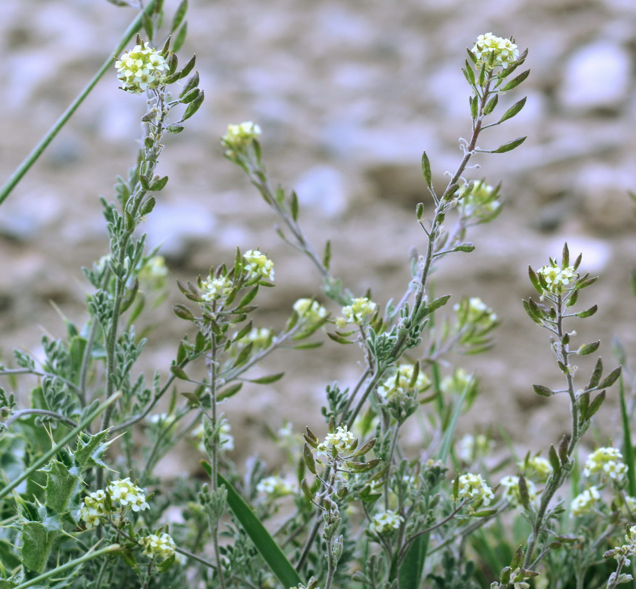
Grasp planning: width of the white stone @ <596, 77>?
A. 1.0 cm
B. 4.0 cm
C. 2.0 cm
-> B.
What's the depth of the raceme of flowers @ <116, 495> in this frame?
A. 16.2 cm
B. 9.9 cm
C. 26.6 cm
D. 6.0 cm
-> C.
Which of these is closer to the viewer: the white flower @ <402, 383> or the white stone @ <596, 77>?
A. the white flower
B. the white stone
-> A.
